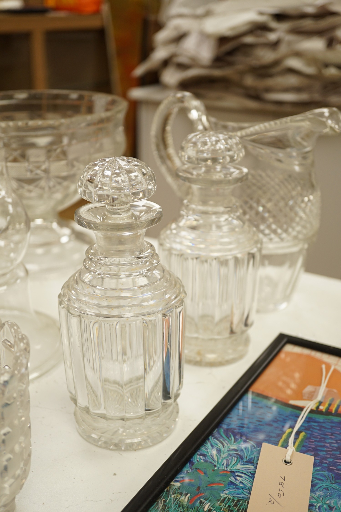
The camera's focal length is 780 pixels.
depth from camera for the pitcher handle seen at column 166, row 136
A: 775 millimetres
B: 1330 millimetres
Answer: A
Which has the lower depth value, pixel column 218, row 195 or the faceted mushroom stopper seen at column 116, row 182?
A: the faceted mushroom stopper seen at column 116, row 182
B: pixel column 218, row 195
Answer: A
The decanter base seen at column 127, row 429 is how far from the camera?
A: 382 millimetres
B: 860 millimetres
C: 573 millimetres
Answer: C
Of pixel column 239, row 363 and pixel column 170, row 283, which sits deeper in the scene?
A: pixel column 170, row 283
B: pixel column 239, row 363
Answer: B
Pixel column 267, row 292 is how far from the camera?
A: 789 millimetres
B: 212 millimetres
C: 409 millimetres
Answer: A
